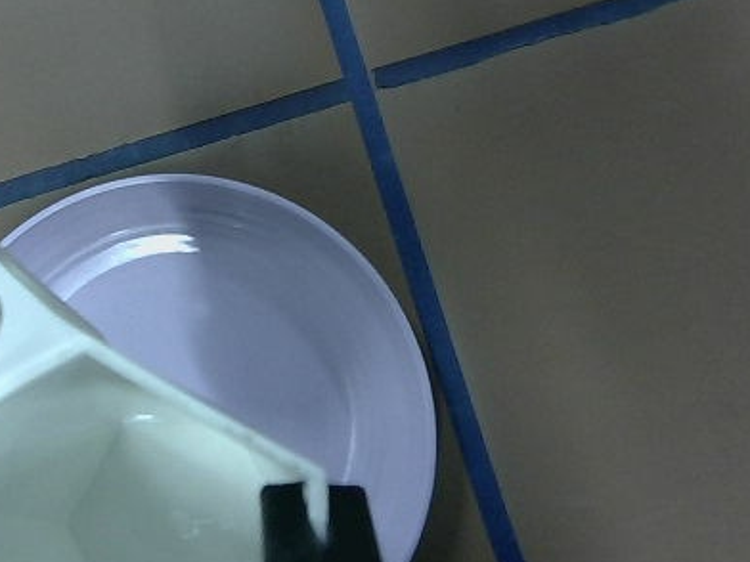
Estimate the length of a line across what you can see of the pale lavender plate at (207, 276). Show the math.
Actual size ≈ 16.5 cm
Edges: (98, 185), (434, 460)
Size in the image = √((434 - 98)² + (460 - 185)²) = 434 px
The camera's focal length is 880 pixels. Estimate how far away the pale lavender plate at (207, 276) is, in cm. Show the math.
Distance from the camera = focal length · actual size / size in the image = 880 · 16.5 / 434 = 33.5 cm
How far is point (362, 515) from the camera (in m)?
0.14
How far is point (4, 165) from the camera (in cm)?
37.1
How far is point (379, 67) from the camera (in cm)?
36.4
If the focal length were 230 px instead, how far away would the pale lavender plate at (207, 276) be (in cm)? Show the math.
Distance from the camera = focal length · actual size / size in the image = 230 · 16.5 / 434 = 8.7 cm
